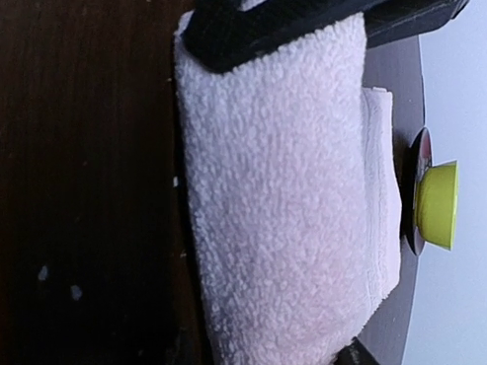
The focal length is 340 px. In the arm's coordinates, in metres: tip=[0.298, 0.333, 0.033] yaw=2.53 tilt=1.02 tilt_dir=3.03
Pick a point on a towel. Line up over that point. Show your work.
Towel: pixel (293, 194)
Spot straight below the gripper: (208, 326)
Error right in the picture ≈ -0.007 m (as if seen from straight overhead; perspective puts the point's pixel right of the landing spot)
Error up in the picture ≈ 0.047 m
Picture right, in the arm's axes = (cos(yaw), sin(yaw)) = (cos(2.53), sin(2.53)) = (-0.819, 0.574)
Picture up, in the arm's axes = (-sin(yaw), cos(yaw)) = (-0.574, -0.819)
Move = error right × picture right + error up × picture up = -0.007 × (-0.819, 0.574) + 0.047 × (-0.574, -0.819) = (-0.021, -0.043) m
New position = tip + move = (0.298, 0.333) + (-0.021, -0.043) = (0.277, 0.290) m
Distance to move = √((-0.021)² + (-0.043)²) = 0.048 m
Lined up already (within 0.02 m)? 0.048 ≥ 0.02, so no
